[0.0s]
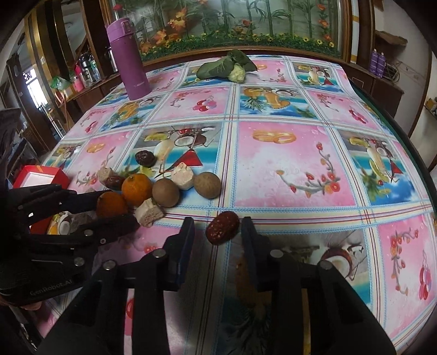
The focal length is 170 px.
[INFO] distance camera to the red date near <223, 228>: 4.5 inches
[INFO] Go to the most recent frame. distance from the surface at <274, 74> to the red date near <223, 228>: 16.0 inches
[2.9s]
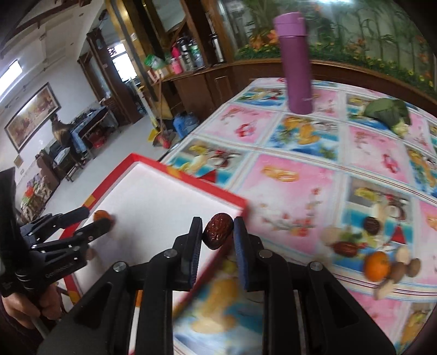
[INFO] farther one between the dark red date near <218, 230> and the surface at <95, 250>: The surface at <95, 250>
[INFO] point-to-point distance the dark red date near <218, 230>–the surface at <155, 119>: 95.6 inches
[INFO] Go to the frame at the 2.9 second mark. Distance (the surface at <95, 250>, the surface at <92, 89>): 201.7 inches
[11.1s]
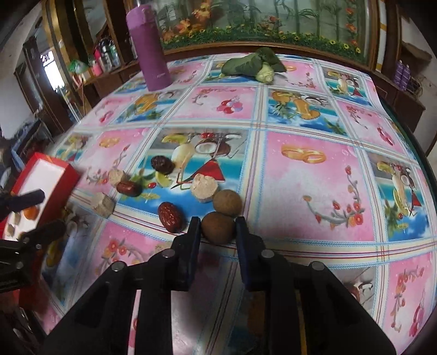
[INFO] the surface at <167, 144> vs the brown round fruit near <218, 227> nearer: The brown round fruit near <218, 227>
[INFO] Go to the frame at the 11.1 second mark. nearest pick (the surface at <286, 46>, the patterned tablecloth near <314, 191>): The patterned tablecloth near <314, 191>
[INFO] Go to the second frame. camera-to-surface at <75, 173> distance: 104.5 inches
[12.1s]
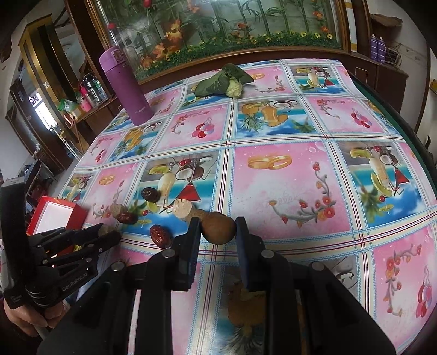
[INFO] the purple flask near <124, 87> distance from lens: 12.4 inches
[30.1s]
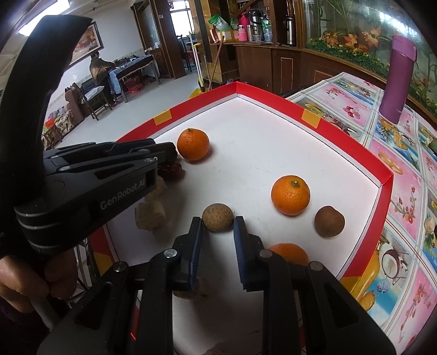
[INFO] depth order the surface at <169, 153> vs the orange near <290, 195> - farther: The surface at <169, 153>
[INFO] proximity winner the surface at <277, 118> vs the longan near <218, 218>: The longan near <218, 218>
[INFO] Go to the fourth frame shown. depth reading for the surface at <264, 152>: 8.3 inches
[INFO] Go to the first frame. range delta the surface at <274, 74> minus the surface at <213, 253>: 9.0 inches
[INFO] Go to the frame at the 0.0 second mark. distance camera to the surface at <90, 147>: 9.8 inches
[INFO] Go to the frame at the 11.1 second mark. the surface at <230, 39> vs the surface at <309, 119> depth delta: 26.4 inches
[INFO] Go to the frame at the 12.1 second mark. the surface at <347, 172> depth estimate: 6.1 inches
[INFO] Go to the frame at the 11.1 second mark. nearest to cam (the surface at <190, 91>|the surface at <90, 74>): The surface at <190, 91>
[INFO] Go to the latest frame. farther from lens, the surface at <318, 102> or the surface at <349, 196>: The surface at <318, 102>
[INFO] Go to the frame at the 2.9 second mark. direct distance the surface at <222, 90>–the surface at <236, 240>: 58.2 inches
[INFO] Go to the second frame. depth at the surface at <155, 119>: 86.1 inches
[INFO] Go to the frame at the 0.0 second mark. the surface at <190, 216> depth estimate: 5.5 inches
